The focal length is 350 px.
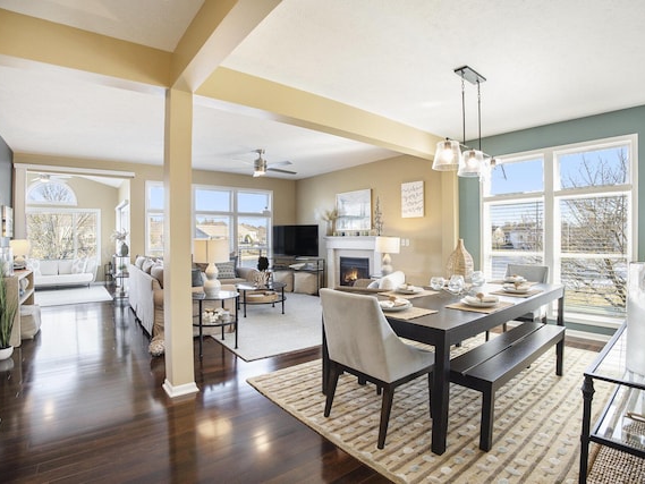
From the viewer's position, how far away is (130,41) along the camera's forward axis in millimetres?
2628

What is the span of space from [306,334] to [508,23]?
12.0 feet

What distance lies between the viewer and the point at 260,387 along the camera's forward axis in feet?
9.60

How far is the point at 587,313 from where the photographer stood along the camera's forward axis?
4.32m

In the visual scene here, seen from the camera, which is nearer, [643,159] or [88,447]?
[88,447]

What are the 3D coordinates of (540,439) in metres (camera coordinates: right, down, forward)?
(1.34, 1.21, 2.14)

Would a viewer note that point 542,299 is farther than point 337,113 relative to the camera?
No

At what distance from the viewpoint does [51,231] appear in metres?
9.71

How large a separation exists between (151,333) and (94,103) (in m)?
2.68

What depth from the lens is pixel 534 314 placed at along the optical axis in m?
3.64

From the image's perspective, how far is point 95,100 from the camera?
3.89 m

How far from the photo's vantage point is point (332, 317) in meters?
2.29

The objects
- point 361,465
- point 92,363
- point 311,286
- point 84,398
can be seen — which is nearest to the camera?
point 361,465

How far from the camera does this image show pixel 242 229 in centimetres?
861

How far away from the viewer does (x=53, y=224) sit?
31.9 ft

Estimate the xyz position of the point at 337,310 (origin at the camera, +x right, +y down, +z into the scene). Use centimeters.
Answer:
(9, 43, 222)

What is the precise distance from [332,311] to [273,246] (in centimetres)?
670

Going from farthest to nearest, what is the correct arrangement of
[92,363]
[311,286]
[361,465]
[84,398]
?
[311,286] → [92,363] → [84,398] → [361,465]

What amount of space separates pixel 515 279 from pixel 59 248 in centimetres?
1101

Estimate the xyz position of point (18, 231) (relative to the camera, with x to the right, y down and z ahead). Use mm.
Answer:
(-5176, -173, 6198)

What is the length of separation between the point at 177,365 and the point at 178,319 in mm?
369

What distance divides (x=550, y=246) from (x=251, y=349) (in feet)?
13.0
